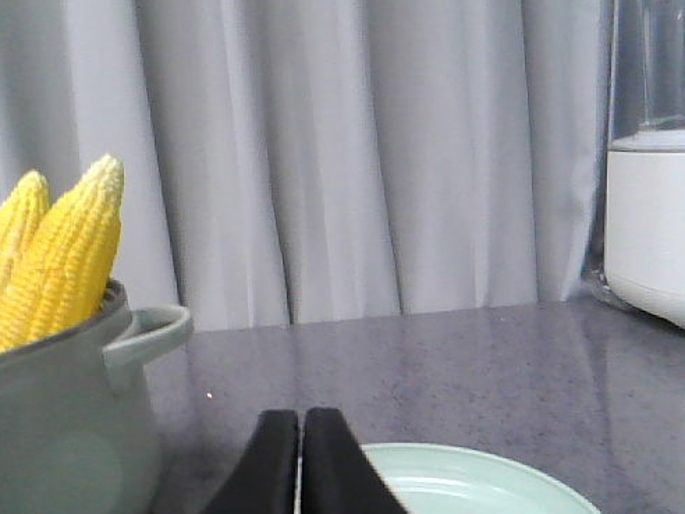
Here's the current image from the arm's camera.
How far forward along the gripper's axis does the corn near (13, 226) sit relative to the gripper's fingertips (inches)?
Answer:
About 12.8 in
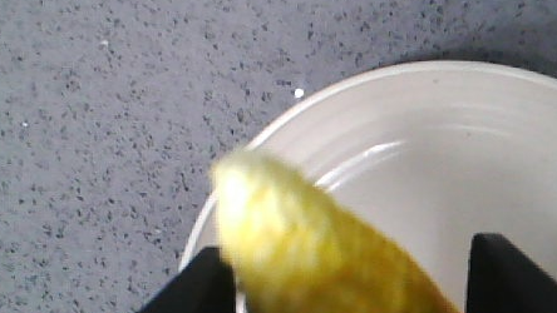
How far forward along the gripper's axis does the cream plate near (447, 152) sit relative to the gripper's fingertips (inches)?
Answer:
About 4.0 in
